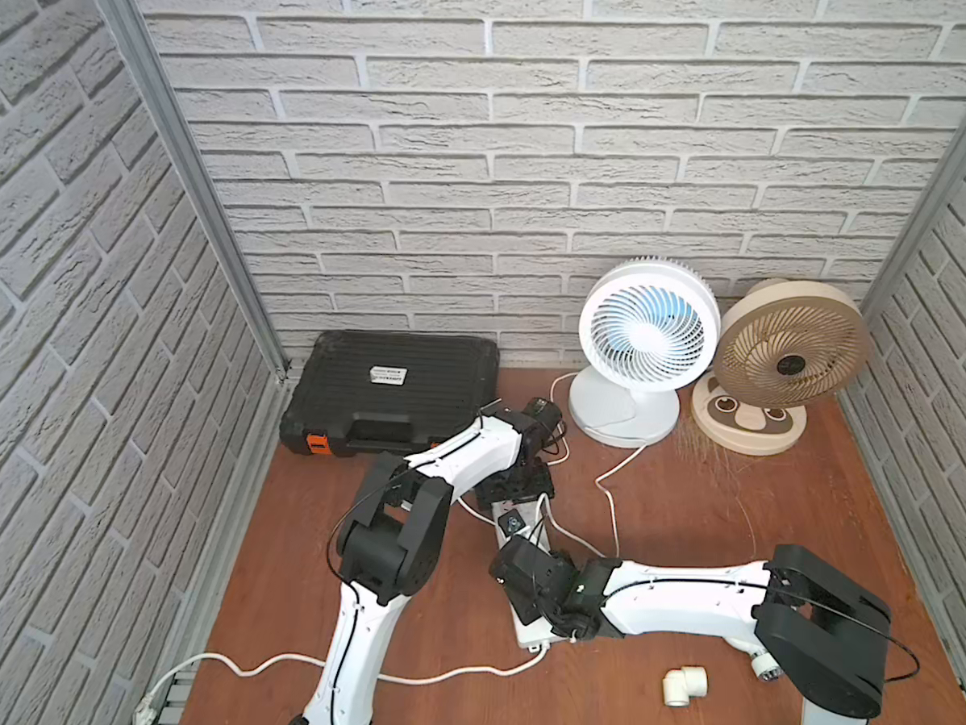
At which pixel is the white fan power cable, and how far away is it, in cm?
(608, 470), 105.2 cm
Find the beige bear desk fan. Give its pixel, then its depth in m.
(787, 349), 0.921 m
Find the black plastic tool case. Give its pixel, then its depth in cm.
(359, 394), 108.8 cm
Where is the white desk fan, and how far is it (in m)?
(648, 329), 0.905 m
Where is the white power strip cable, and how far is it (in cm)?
(143, 716), 82.6 cm
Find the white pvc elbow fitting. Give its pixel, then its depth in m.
(679, 685), 0.809 m
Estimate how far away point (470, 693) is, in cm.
82.4
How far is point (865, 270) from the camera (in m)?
1.085
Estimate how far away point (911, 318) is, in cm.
103.0
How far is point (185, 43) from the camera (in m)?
0.798
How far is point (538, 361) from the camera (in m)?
1.262
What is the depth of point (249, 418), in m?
1.162
